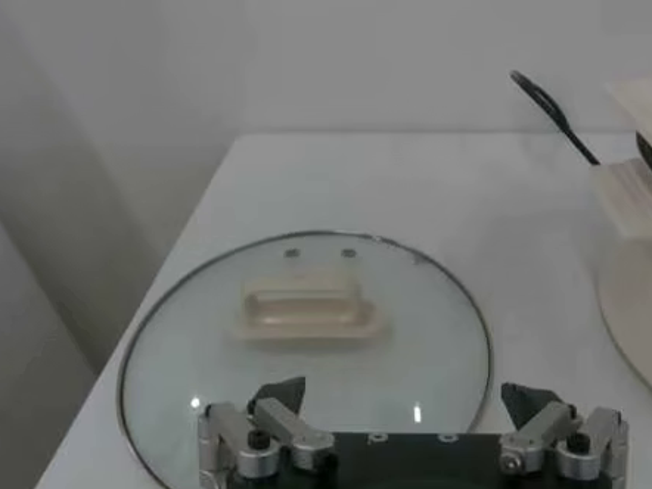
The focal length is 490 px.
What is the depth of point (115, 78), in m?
0.611
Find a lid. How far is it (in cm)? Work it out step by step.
Position in the image: (328, 307)
Edge pixels: (119, 409), (473, 303)
Apparent size = sqrt((473 - 119)^2 + (409 - 303)^2) = 370 px
Real size ≈ 27.8 cm
Depth = focal length * real size / apparent size = 490 * 27.8 / 370 = 36.8 cm
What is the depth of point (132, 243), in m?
0.776
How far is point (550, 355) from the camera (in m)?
0.371
